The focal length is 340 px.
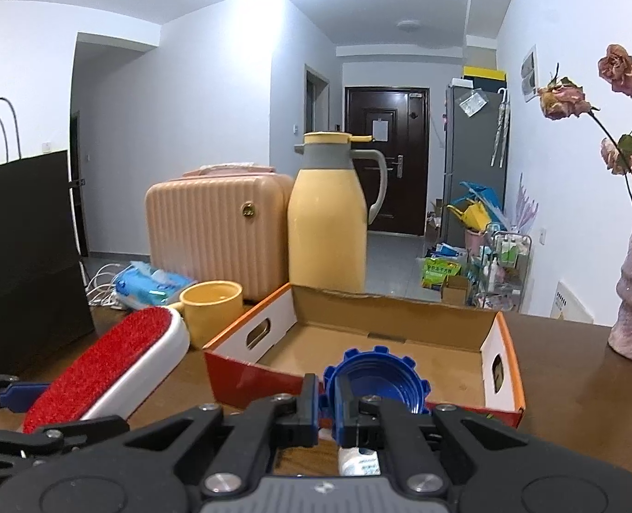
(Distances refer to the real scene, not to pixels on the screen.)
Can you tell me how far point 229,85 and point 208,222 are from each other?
2687 millimetres

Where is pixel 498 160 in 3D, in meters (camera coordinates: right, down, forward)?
(1.587, -0.893, 2.644)

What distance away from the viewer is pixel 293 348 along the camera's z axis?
48.8 cm

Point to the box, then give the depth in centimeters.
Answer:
(504, 337), 37.6 centimeters

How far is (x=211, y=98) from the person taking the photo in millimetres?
2855

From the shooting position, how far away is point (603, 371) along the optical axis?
0.381 metres

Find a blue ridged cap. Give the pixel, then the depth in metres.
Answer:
(378,376), 0.153 metres

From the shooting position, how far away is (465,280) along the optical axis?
230.8 centimetres

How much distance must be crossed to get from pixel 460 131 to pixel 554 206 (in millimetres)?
1493

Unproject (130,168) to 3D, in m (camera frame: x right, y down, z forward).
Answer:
(-2.053, -1.032, 3.348)

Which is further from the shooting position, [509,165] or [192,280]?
[509,165]

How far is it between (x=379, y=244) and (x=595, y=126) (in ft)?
11.253

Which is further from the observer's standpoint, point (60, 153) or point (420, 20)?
point (420, 20)

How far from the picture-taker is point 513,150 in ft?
7.837

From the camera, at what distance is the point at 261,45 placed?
2.593 metres

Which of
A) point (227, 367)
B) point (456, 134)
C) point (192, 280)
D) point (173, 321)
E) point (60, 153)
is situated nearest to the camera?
point (173, 321)

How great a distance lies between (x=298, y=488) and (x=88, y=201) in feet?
15.641

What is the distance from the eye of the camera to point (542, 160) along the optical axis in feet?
5.424

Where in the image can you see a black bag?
(16, 250)

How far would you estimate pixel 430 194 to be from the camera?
4.490 m
